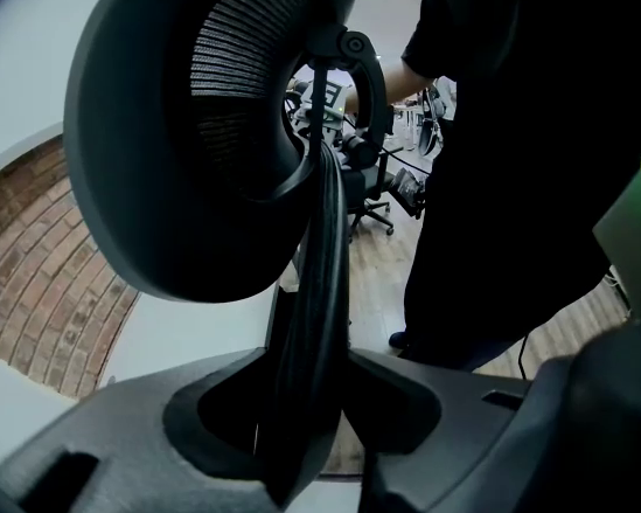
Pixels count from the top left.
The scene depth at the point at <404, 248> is 1345 mm.
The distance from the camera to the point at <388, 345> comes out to 907 mm.
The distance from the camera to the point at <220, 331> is 326 mm.
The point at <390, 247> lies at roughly 1383 mm from the camera.
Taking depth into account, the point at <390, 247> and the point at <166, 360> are 1471 mm apart.
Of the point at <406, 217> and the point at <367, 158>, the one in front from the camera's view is the point at <367, 158>.
